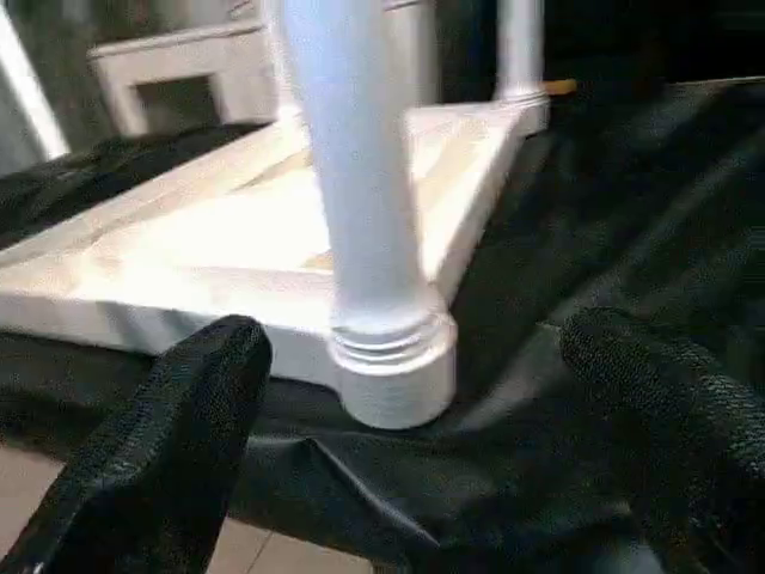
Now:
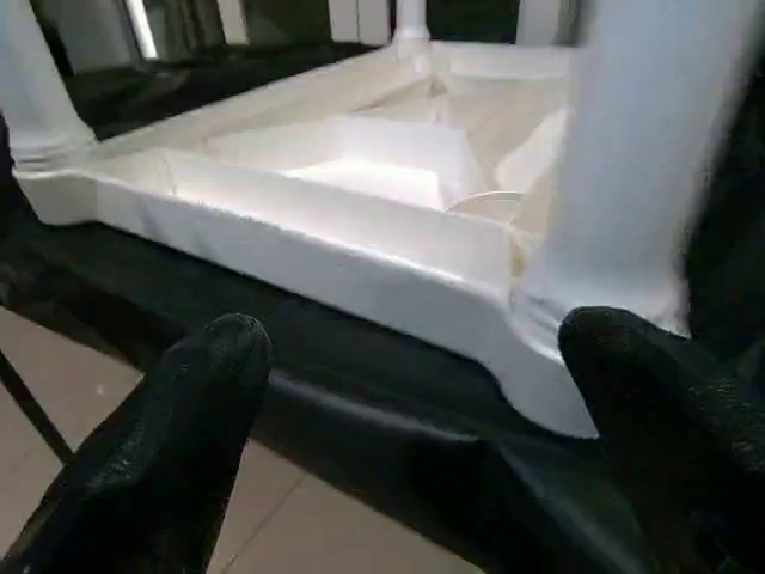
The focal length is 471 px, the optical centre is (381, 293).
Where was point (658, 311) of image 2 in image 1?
[415, 321]
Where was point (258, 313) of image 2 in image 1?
hidden
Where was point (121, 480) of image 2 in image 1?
on the gripper
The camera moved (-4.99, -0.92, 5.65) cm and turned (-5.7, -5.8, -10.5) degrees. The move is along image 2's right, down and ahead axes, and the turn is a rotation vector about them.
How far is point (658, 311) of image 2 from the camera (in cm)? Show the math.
In image 1: (415, 321)
Lens distortion: small
Corrected for the turn = (415, 321) rotated by (5.7, 5.8, 10.5) degrees = (462, 285)
Parallax in x = 462 - 658 = -196 px
Pixels from centre = 462 - 381 = 81 px
Depth = (focal length · move right - pixels from centre · move ahead) / parallax = (471 · (-4.99) - 81 · 5.65) / (-196) = (-2350.29 - 457.65) / (-196) = -2807.94 / (-196) = 14.3 cm
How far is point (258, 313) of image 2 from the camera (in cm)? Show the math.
In image 1: hidden, so can't triangulate
Estimated depth ≈ 23.4 cm
